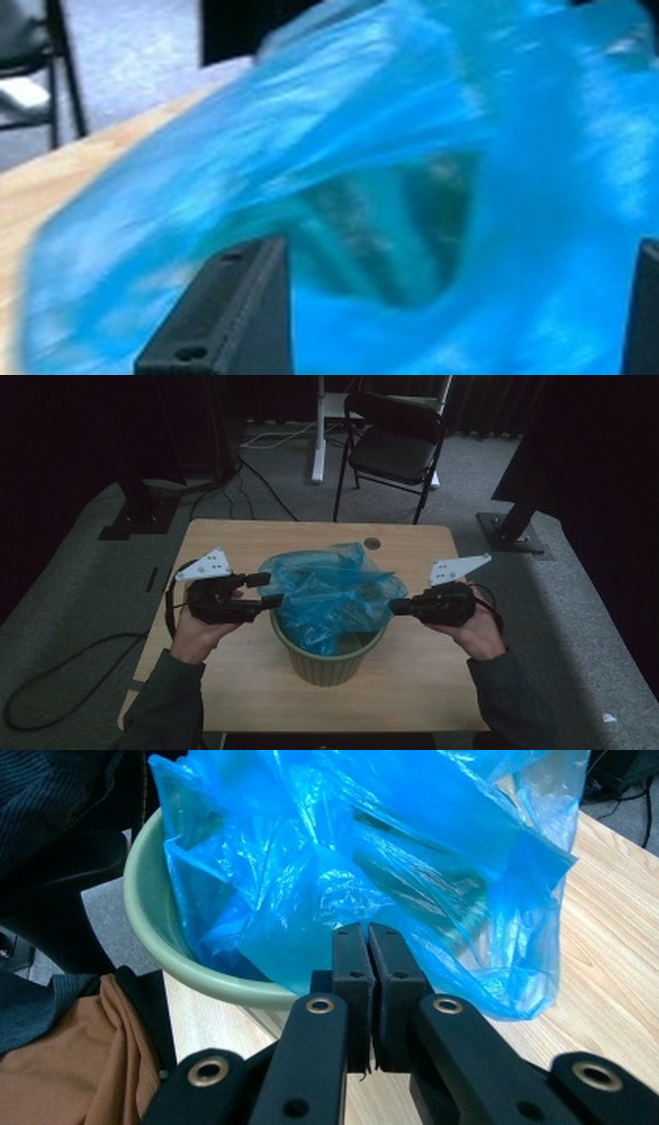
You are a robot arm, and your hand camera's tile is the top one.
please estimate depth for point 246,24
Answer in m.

1.649 m.

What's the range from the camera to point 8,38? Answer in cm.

112.2 cm.

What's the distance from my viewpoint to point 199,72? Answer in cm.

202.5 cm.

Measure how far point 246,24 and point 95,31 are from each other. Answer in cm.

70.5 cm.

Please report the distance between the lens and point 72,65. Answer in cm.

118.1 cm.

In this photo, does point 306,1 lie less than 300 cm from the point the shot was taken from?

Yep.

